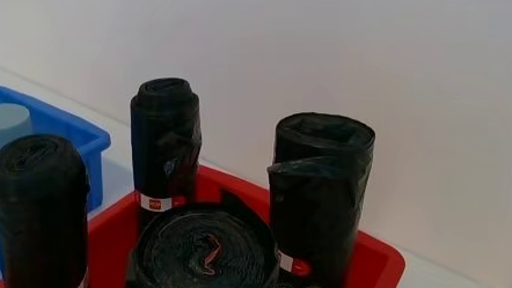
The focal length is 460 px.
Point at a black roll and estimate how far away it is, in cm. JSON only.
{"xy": [35, 177], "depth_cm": 18.1}
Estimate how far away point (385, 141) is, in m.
0.36
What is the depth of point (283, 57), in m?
0.39
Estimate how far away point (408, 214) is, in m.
0.38
